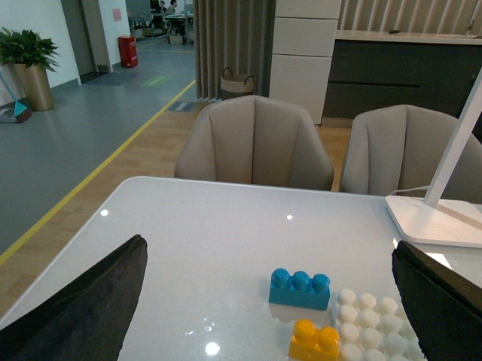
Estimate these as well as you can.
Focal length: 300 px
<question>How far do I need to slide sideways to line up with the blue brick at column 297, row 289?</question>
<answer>It's 8.1 centimeters right.</answer>
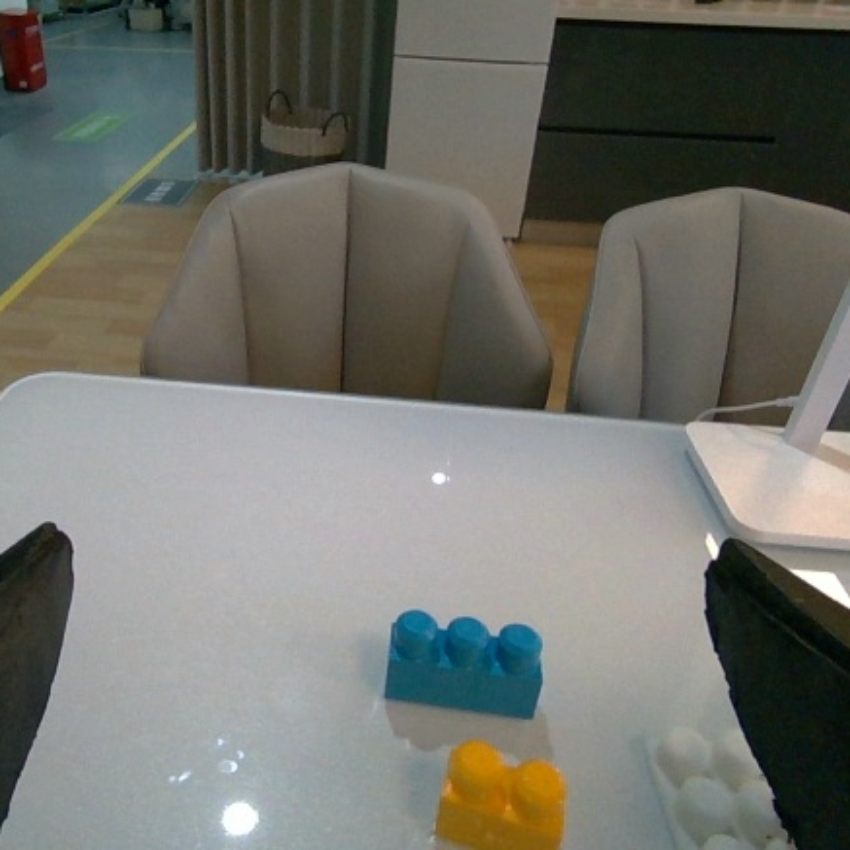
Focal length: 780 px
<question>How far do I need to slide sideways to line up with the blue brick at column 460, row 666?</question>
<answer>It's 8.1 centimeters right.</answer>
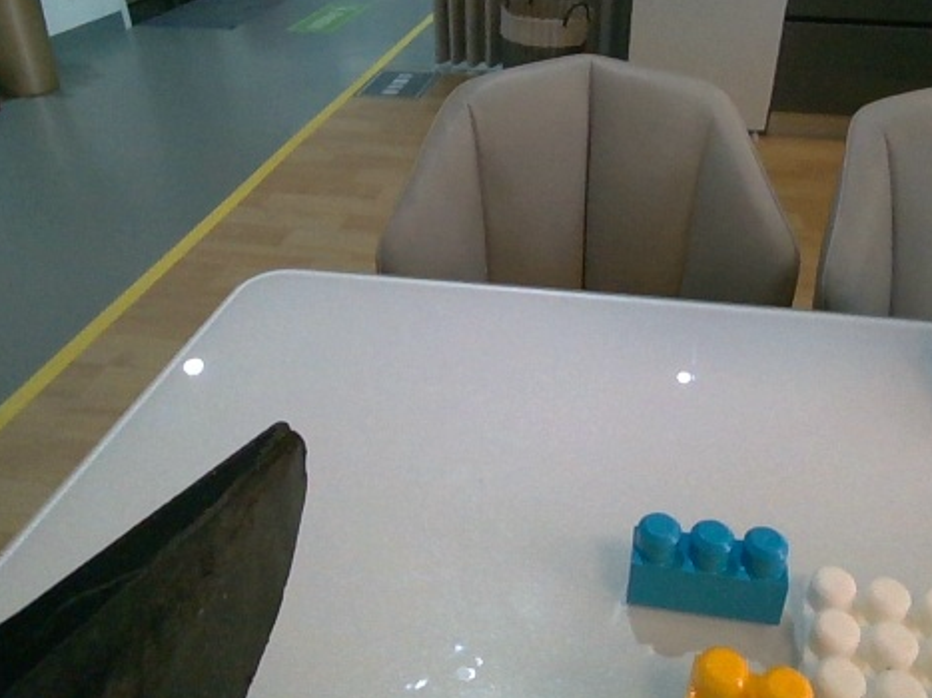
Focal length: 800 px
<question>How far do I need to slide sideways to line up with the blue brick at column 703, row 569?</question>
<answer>It's 8.1 centimeters right.</answer>
